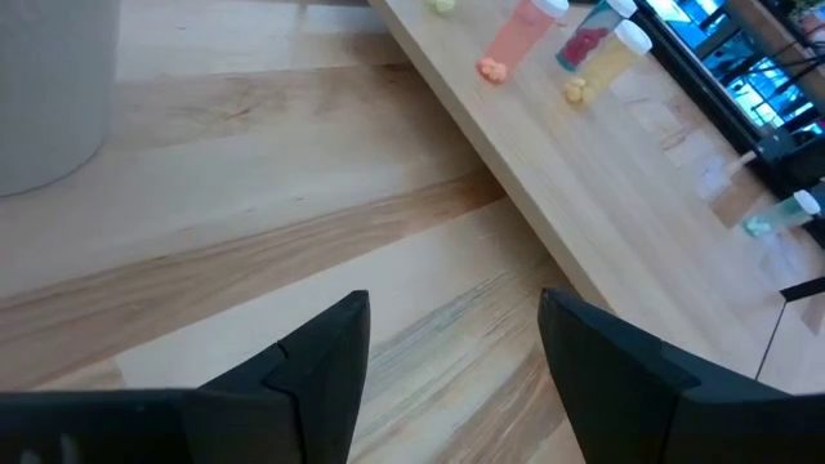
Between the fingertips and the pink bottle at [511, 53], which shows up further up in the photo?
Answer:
the pink bottle at [511, 53]
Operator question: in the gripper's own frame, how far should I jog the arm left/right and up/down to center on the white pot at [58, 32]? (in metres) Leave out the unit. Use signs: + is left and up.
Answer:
0.122, 0.071
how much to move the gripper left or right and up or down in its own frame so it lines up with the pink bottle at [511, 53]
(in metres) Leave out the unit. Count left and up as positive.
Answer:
-0.052, 0.075
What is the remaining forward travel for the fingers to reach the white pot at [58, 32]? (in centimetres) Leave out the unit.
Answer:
4.6
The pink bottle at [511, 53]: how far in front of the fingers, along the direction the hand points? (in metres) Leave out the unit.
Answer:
0.202
